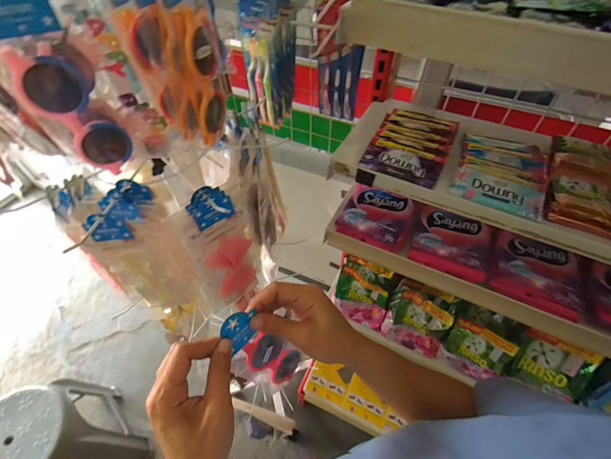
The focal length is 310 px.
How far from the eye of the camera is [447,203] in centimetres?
42.8

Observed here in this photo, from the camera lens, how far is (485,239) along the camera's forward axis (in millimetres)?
541

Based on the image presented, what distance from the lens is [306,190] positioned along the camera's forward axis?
114.6cm

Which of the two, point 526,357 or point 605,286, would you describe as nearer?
point 605,286

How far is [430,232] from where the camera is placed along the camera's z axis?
1.830 feet

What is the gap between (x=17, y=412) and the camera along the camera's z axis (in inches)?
36.63

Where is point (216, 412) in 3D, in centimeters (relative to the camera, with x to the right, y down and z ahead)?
(-7.3, 15.0, 25.5)

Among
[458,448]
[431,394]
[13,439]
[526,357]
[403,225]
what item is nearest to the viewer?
[458,448]

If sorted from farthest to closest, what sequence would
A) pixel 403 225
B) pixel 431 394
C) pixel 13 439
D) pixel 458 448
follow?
pixel 13 439
pixel 403 225
pixel 431 394
pixel 458 448

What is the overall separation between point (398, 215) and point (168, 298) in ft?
1.373

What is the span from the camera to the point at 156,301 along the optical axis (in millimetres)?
506

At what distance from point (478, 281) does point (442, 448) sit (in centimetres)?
29.3

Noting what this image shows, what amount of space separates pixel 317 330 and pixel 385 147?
0.987 feet

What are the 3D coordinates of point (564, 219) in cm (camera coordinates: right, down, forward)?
(32.1, -1.2, 38.5)

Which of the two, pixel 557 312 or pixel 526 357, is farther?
pixel 526 357

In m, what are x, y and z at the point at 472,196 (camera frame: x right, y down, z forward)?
(0.225, -0.044, 0.417)

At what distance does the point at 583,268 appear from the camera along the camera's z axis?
0.506 m

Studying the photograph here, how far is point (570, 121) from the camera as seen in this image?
0.556 meters

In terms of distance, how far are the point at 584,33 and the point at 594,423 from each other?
0.965 feet

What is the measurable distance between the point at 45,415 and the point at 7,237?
5.335ft

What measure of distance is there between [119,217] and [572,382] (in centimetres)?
93.1

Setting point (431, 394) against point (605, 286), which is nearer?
point (431, 394)

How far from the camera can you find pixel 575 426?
216 millimetres
